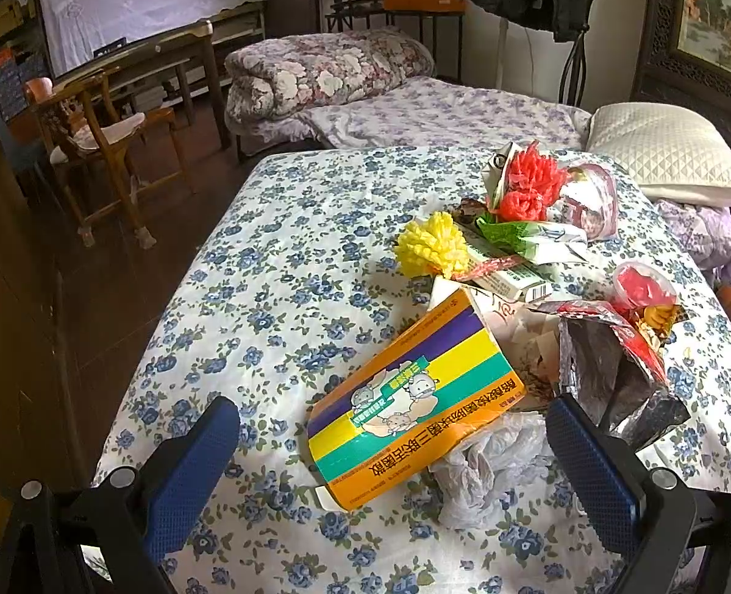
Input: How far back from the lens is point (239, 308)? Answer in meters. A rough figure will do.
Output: 0.28
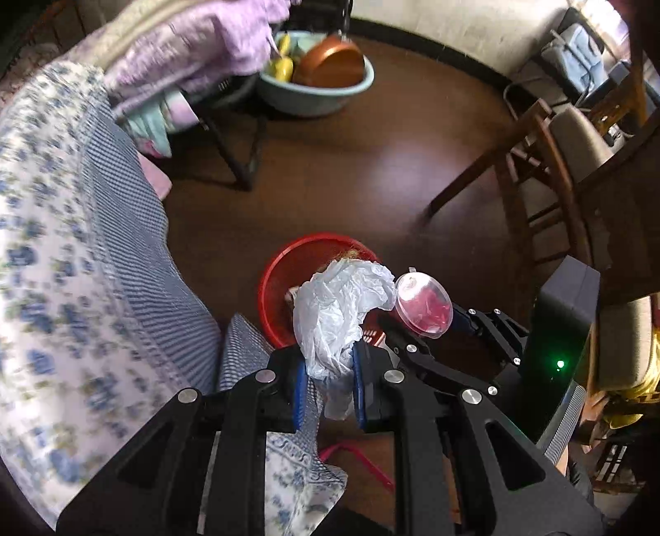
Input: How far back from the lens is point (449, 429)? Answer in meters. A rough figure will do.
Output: 0.06
